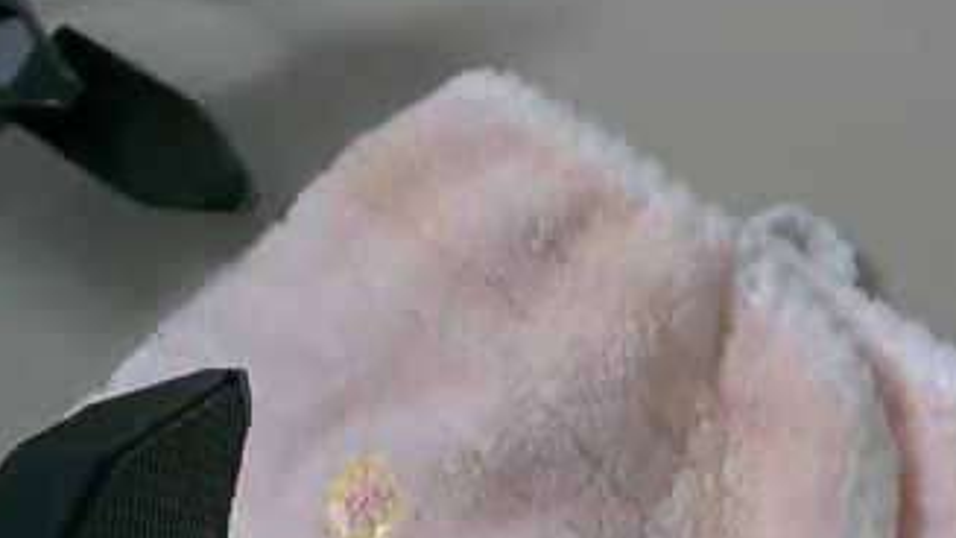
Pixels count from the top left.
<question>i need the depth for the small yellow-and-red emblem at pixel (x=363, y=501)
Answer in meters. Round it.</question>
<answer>Estimated at 0.19m.</answer>
